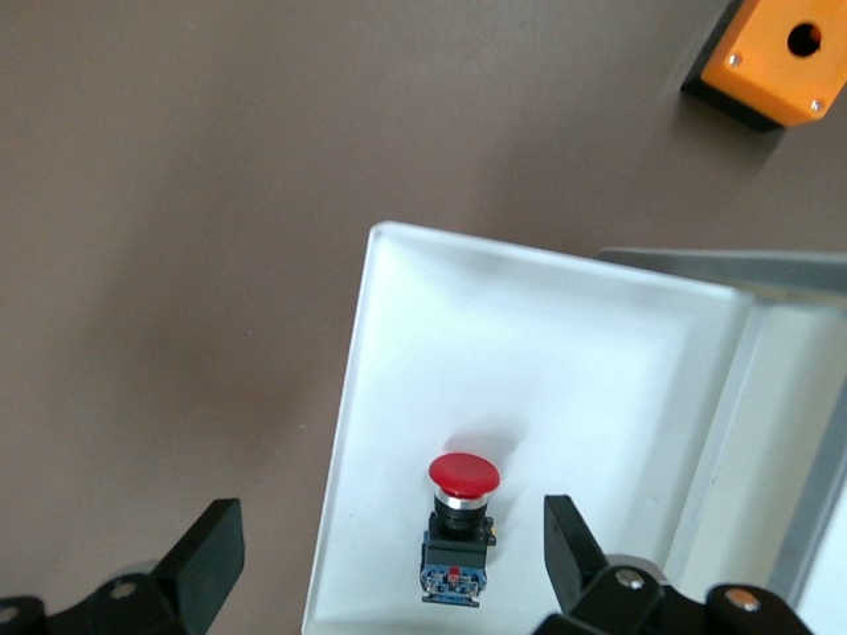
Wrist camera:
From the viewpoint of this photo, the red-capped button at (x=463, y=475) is 27.4 centimetres away.
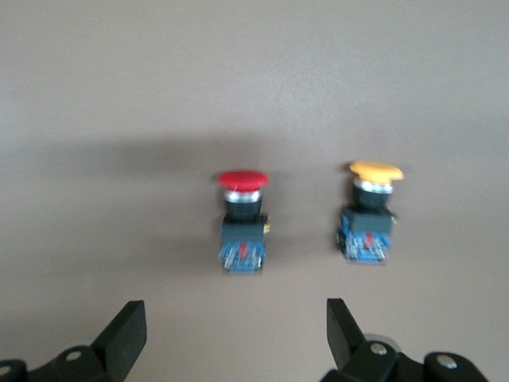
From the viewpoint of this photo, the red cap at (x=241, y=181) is 23.0 centimetres away.
